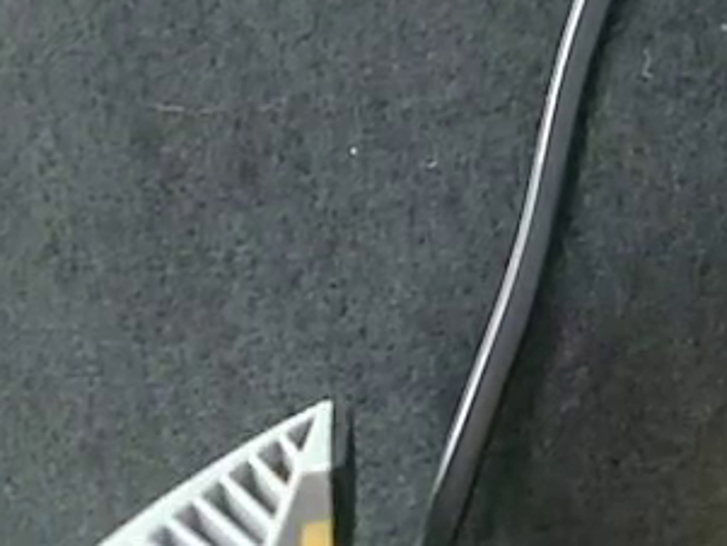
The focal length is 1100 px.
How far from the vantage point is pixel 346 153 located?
6.11 inches

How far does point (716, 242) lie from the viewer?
137mm

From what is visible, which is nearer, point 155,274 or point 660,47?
point 660,47

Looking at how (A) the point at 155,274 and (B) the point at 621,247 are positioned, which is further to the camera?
(A) the point at 155,274

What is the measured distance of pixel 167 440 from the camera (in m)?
0.160

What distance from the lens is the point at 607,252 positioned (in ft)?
0.464

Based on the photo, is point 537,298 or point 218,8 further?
point 218,8

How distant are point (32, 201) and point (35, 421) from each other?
0.034 m

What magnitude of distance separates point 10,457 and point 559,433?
0.083 m

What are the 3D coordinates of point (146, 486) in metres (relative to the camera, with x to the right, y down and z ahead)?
(-0.031, 0.031, 0.160)

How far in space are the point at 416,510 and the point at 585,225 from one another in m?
0.044

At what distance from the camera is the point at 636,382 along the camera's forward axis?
5.46 inches

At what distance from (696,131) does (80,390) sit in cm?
9.5

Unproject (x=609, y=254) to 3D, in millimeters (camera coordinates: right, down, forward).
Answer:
(32, -2, 141)

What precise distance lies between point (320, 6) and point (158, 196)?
0.037 m

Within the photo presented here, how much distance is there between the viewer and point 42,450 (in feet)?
0.546

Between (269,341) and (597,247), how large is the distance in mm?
48

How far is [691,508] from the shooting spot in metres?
0.135

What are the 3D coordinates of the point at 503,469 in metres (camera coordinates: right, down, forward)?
(0.018, 0.026, 0.143)

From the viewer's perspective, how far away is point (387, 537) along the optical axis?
5.82 inches

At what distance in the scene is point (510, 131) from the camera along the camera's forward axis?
14.7 cm
